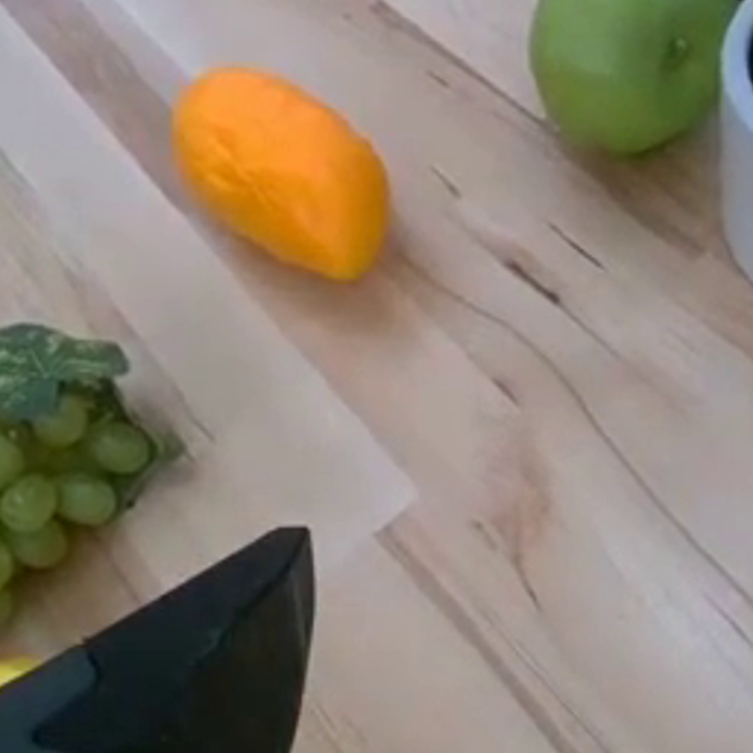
Please estimate how far the green apple at 631,16 lies from the orange-yellow fruit at 279,168. No need to be exact. Tell me briefly. -> About 13 cm, straight-line.
In the real world, how wide is the orange-yellow fruit at 279,168? No need to be exact. Tell me briefly. -> I'd estimate 5 cm.
Guess how far the green apple is from the lens. No need to be exact. Tell me briefly. -> 31 cm from the camera.
